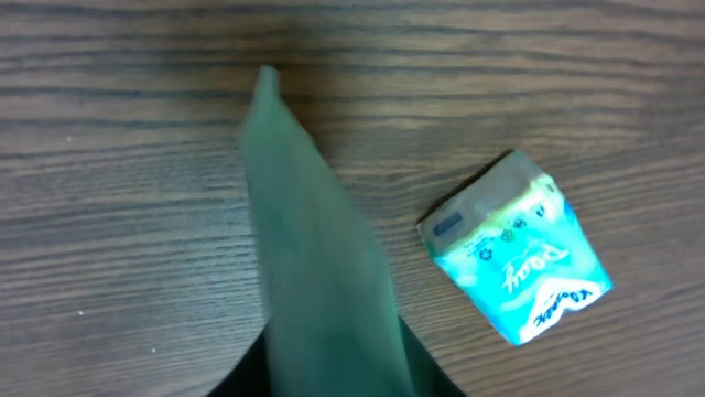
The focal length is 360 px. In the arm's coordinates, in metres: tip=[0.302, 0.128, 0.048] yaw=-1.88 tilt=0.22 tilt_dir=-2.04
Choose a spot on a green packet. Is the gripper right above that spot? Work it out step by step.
Green packet: at (502, 236)
Where the gripper would land: (320, 224)
Offset right in the image ≈ 0.066 m
Offset up in the image ≈ 0.001 m
Image right, in the arm's axes = (cos(yaw), sin(yaw)) = (cos(-1.88), sin(-1.88)) = (-0.304, -0.953)
Image up, in the arm's axes = (-sin(yaw), cos(yaw)) = (0.953, -0.304)
Move = offset right · image right + offset up · image up = 0.066 · (-0.304, -0.953) + 0.001 · (0.953, -0.304) = (-0.019, -0.063) m
New position = tip + move = (0.302, 0.128) + (-0.019, -0.063) = (0.283, 0.065) m
Length of the move = √((-0.019)² + (-0.063)²) = 0.066 m
Lined up (within 0.02 m)? 0.066 ≥ 0.02, so no
